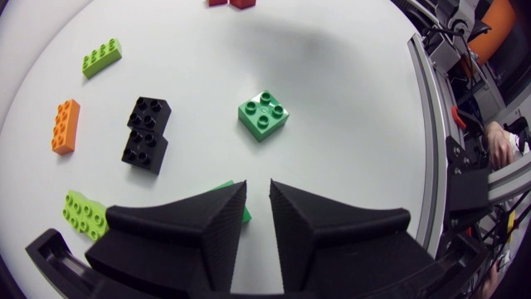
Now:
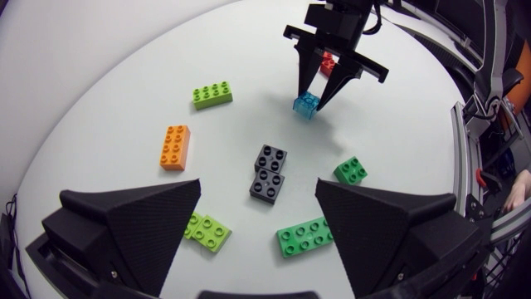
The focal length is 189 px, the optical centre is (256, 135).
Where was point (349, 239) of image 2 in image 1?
on the gripper
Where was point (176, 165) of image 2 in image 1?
[63, 147]
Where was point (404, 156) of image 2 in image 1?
[350, 88]
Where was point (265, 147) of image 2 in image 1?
[139, 100]
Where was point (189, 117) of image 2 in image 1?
[81, 89]
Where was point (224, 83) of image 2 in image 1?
[111, 40]
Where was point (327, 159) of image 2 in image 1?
[229, 100]
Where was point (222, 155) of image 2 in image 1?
[104, 123]
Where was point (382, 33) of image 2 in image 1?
out of view
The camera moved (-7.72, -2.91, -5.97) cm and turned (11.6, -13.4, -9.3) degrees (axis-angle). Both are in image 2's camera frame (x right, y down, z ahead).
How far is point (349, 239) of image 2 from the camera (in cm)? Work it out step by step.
Same point in image 1: it moves with the camera, so can't triangulate
Estimated depth ≈ 6.8 cm
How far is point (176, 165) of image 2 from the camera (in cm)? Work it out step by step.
Same point in image 1: (63, 147)
Lens distortion: too large to triangulate
Estimated depth ≈ 23.0 cm
